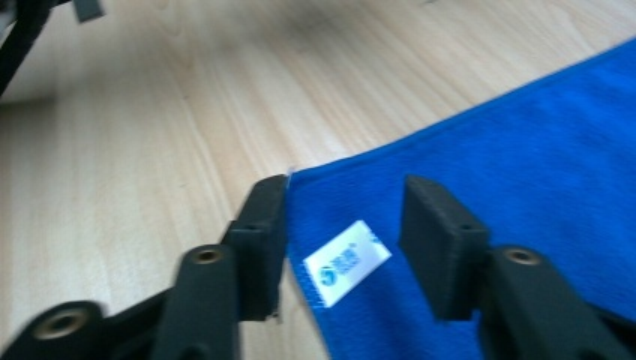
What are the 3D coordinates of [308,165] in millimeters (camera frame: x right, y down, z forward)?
(-5, -7, 172)

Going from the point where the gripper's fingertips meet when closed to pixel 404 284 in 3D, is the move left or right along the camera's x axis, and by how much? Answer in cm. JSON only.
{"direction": "right", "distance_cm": 2.7}

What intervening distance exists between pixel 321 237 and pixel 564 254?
0.103 m

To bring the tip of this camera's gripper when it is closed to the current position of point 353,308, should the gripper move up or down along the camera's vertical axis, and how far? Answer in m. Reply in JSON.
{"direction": "down", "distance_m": 0.046}

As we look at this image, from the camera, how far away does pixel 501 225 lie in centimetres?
14.5

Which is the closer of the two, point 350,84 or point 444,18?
point 350,84

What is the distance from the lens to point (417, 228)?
0.088 metres

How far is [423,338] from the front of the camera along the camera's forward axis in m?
0.125

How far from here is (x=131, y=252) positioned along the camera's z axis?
0.516 feet

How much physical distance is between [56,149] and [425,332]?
0.735 feet

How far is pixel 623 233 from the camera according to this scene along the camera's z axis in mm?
137

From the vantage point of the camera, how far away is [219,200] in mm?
167

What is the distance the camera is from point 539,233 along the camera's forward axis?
14.2cm

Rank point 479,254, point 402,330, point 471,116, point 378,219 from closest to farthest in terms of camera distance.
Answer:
point 479,254 → point 402,330 → point 378,219 → point 471,116

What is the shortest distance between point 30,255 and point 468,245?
7.84 inches

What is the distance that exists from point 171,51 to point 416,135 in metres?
0.178

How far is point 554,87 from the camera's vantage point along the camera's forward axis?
0.182 meters

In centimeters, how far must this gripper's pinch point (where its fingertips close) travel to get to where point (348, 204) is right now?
4.6

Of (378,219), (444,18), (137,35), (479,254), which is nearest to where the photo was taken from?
(479,254)

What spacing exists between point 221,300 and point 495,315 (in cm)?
5.3

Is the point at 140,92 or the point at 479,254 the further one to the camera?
the point at 140,92

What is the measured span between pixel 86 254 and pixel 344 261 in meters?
0.126

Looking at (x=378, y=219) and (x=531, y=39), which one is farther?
(x=531, y=39)

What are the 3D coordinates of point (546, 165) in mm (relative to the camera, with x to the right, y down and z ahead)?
(112, -7, 158)

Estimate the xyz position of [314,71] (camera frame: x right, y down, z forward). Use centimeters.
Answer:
(-0.2, -6.9, 20.7)

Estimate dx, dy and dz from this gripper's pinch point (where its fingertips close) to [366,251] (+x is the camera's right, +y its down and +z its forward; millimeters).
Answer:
(13, 25, 32)

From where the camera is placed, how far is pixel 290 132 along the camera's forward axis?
0.185 metres
